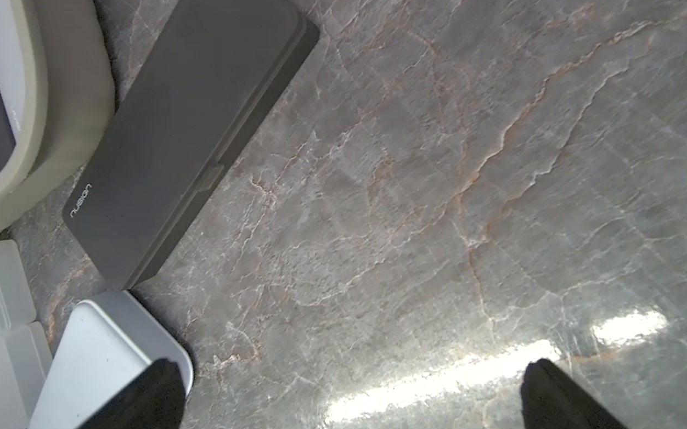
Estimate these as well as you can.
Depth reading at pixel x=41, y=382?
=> Along the camera's viewing axis, pixel x=41, y=382 is 0.300 metres out.
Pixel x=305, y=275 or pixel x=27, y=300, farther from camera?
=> Between pixel x=305, y=275 and pixel x=27, y=300, the object deeper in the scene is pixel x=27, y=300.
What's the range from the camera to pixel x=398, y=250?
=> Measured from the camera, pixel x=398, y=250 is 0.193 metres away.
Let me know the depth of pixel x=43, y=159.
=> The distance from the camera to pixel x=43, y=159 is 0.214 metres.
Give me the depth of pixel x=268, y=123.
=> The estimated depth of pixel x=268, y=123 from the camera is 0.210 metres.
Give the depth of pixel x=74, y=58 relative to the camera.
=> From the lens, pixel x=74, y=58 is about 0.218 metres away.
